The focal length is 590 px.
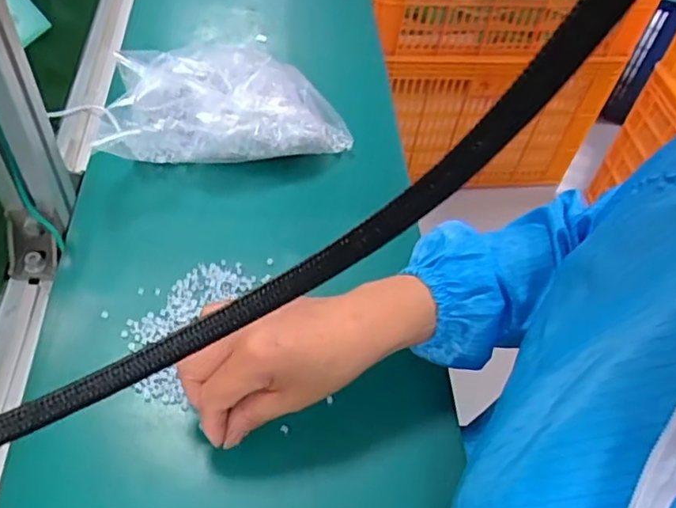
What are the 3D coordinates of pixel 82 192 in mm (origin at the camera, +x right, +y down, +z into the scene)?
(-213, -51, 490)

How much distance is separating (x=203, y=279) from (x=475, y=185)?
4.415ft

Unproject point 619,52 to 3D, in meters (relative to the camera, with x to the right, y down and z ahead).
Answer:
(0.670, -0.477, 1.441)

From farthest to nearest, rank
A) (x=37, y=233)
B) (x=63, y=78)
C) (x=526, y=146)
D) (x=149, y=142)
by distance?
(x=526, y=146), (x=63, y=78), (x=149, y=142), (x=37, y=233)

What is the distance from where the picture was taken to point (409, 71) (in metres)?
1.38

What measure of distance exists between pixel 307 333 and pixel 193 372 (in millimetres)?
75

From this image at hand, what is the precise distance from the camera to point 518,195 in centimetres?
171.3

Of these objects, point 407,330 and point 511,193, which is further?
point 511,193

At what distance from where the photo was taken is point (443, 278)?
0.39m

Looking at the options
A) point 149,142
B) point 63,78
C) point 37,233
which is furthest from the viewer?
point 63,78

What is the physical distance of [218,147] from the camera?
1.776 feet

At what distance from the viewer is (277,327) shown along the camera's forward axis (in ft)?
1.15

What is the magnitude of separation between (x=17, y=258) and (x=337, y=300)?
0.27 metres

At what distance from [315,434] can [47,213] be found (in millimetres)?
268

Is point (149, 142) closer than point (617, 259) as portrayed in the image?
No

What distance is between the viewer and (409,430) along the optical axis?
408mm

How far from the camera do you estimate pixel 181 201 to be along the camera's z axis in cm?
52.3

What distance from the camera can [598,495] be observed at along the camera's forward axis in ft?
0.75

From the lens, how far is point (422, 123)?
1521mm

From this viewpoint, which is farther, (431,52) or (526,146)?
(526,146)

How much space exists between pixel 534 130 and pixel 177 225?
129.8 centimetres

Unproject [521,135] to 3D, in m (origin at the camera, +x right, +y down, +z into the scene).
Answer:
(0.485, -0.310, 1.583)

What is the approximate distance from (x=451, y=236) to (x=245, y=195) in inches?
8.21
